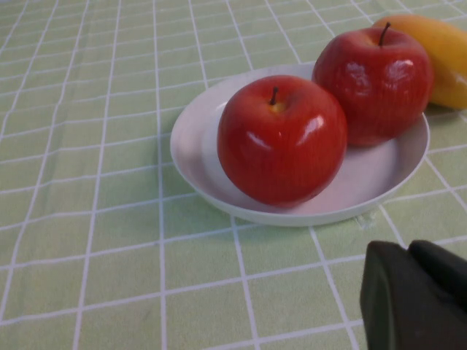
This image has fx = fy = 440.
Q1. If I poke the fruit near 443,40 on its left side, will it slide toward the centre of the photo?
A) no
B) yes
A1. A) no

Q2. Is more or less of the white plate near 372,174 found on the photo's right half than on its left half?
A) less
B) more
A2. B) more

Q3. If you cut the photo vertically between the fruit near 443,40 and the apple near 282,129, would the apple be on the left-hand piece?
A) yes
B) no
A3. A) yes

